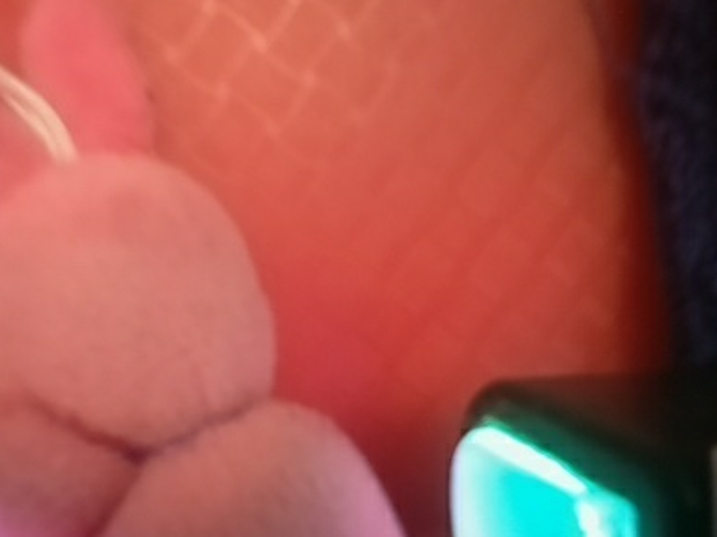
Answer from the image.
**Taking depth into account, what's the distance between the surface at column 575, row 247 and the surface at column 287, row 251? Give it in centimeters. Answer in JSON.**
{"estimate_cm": 4.0}

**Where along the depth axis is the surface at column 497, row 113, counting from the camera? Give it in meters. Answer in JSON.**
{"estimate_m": 0.088}

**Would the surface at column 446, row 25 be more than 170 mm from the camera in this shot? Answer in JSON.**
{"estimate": false}

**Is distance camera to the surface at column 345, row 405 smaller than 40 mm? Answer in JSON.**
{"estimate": false}

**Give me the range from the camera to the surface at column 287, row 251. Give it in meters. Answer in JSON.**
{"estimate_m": 0.081}

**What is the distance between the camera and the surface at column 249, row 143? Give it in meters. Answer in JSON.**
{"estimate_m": 0.079}

